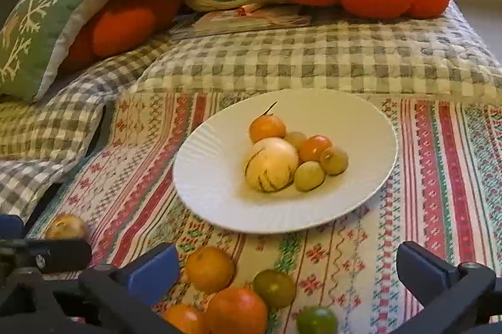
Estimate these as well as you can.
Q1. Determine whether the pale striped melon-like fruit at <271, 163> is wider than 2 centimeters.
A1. yes

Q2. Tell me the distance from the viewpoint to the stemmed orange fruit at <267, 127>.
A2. about 36.2 centimeters

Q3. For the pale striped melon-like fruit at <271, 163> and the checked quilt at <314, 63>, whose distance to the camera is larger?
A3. the checked quilt

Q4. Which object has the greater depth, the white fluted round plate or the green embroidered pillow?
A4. the green embroidered pillow

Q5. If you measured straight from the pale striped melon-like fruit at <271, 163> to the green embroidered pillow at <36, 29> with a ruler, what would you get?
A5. about 47.7 centimeters

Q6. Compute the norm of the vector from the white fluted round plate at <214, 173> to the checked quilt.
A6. about 19.7 centimeters

